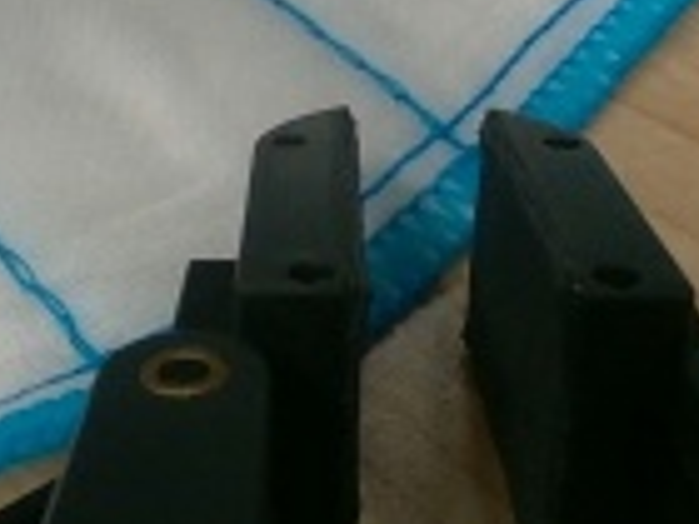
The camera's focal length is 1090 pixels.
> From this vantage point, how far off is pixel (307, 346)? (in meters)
0.076 meters
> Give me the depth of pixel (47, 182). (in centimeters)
12.2 centimeters
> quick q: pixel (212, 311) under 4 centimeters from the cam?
nope
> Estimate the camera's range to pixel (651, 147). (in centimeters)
12.4 centimeters
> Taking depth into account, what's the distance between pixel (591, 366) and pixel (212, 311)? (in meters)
0.030 meters
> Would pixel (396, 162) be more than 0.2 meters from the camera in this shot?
nope
